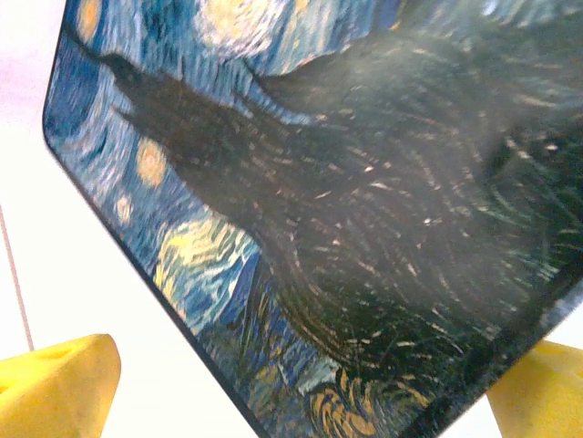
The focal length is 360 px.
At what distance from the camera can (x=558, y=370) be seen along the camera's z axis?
0.225ft

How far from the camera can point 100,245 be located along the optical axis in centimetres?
30.4

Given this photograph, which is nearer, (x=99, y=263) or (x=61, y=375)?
(x=61, y=375)

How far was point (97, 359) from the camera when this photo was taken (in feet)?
0.28

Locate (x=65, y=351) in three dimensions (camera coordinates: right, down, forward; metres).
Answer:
(-0.052, 0.030, 0.081)

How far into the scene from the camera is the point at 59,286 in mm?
356

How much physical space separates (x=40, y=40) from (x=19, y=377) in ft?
1.32

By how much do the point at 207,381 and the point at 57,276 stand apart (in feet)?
0.74

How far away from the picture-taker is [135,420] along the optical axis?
287mm

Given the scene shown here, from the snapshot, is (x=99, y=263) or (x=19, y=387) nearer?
(x=19, y=387)

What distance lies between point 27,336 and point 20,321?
0.02m

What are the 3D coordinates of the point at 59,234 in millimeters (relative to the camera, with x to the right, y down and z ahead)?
(-229, 15, 350)

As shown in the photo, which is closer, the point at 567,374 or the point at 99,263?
the point at 567,374

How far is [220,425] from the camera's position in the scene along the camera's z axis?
0.23 m

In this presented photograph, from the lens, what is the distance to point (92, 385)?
0.08m

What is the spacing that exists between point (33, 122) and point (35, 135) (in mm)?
14

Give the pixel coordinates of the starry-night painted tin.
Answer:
(364, 182)

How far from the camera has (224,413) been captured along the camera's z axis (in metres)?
0.23
